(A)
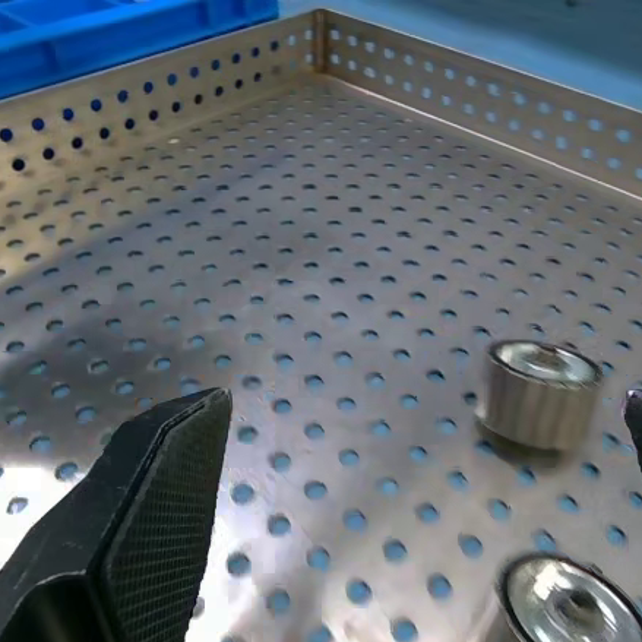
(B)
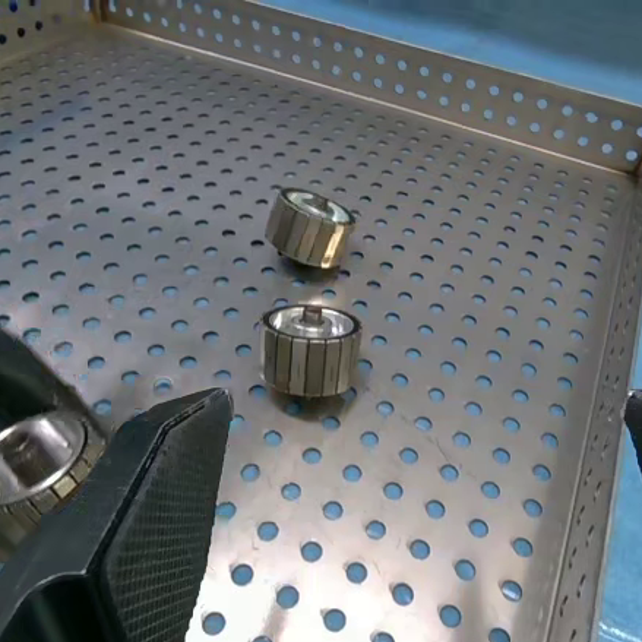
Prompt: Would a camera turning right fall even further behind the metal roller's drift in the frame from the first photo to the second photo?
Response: Yes.

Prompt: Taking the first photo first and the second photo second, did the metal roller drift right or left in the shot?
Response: Left.

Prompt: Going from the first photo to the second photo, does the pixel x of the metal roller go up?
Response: No.

